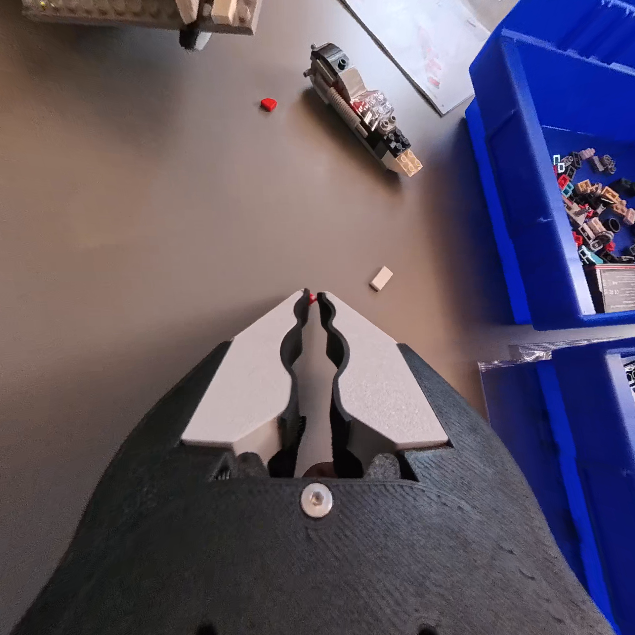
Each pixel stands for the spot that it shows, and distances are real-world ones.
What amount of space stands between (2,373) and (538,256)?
28.3 centimetres

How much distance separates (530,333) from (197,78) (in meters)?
0.291

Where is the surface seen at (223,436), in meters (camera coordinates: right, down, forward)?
(-0.023, 0.029, 0.065)

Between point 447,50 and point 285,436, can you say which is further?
point 447,50

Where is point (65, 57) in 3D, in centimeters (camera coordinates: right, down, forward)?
(-14.4, -14.9, 15.2)

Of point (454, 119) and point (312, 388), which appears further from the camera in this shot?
point (454, 119)

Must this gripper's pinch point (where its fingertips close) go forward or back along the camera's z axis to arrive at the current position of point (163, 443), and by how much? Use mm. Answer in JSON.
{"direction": "back", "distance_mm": 90}

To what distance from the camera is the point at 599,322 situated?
0.452 ft

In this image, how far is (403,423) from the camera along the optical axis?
0.069 metres

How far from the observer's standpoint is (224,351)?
0.299 ft

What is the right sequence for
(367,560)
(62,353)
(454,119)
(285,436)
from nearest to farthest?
(367,560), (285,436), (62,353), (454,119)

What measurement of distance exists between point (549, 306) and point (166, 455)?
20.1 cm

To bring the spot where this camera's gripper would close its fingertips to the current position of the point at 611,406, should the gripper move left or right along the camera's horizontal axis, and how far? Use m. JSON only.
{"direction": "right", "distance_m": 0.153}

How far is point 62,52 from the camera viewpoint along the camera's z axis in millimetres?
152

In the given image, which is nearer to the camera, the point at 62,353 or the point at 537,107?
the point at 62,353

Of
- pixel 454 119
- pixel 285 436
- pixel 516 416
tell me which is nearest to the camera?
pixel 285 436

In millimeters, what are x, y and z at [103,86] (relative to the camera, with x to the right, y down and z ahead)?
(-124, -134, 154)

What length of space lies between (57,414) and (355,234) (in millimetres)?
182

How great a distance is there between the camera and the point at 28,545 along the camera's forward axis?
0.353 feet

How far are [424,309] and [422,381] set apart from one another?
11.0cm

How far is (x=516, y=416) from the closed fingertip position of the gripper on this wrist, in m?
0.159

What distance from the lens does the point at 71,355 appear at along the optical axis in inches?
4.91

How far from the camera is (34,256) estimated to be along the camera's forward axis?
12.9 cm

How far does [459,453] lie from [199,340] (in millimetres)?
125

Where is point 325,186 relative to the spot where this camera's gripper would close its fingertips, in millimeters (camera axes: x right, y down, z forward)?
(7, -74, 27)

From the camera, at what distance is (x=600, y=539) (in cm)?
14.2

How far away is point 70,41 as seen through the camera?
0.155 meters
